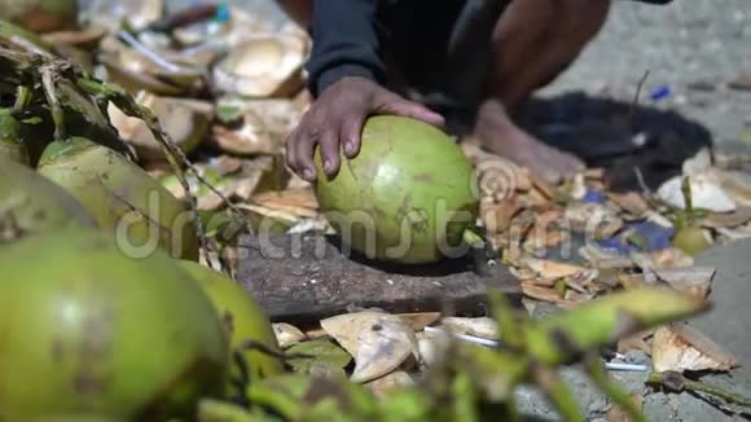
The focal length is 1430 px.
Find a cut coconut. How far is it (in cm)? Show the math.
Location: (263, 66)
Edge pixels: (214, 80), (306, 55)
Size in the image = √((306 − 214)² + (80 − 55)²) = 95 px
Physical size ≈ 16.5 cm
Depth = focal length × physical size / size in the image = 1430 × 16.5 / 95 = 248.4 cm
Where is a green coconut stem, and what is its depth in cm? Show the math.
Location: (165, 145)
Edge pixels: (84, 78), (246, 225)
Size in the image = √((246 − 84)² + (225 − 78)²) = 219 px
Physical size ≈ 24.3 cm
Depth = focal length × physical size / size in the image = 1430 × 24.3 / 219 = 158.7 cm
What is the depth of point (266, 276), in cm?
167.9
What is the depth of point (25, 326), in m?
1.16
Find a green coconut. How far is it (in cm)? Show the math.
Location: (402, 193)
Edge pixels: (316, 184), (478, 202)
Size in the image = √((478 − 316)² + (202 − 184)²) = 163 px
Physical size ≈ 18.5 cm
Depth = focal length × physical size / size in the image = 1430 × 18.5 / 163 = 162.3 cm
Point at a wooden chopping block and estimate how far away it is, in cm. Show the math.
Location: (361, 280)
Edge pixels: (237, 272), (519, 290)
Size in the image = √((519 − 237)² + (290 − 272)²) = 283 px
Physical size ≈ 33.1 cm
Depth = focal length × physical size / size in the image = 1430 × 33.1 / 283 = 167.3 cm
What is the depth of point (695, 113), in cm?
246.7
